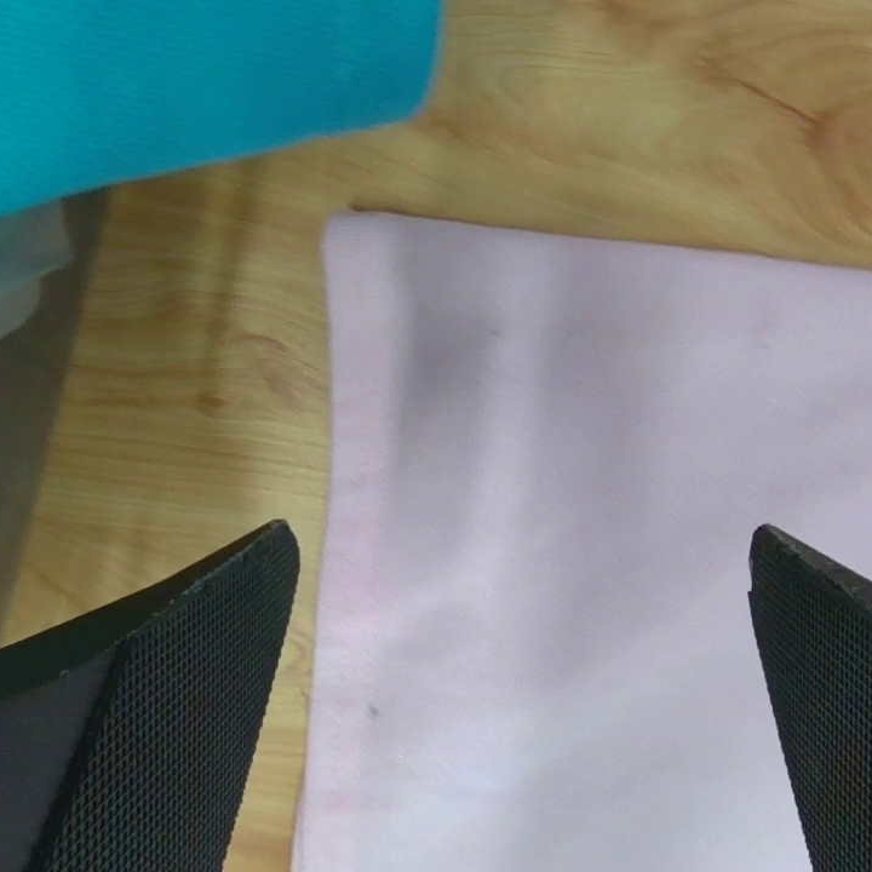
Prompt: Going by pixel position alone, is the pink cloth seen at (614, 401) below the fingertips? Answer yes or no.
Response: No

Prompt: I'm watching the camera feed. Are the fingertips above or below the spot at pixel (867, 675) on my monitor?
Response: Above

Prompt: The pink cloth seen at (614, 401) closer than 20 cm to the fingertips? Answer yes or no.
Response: Yes

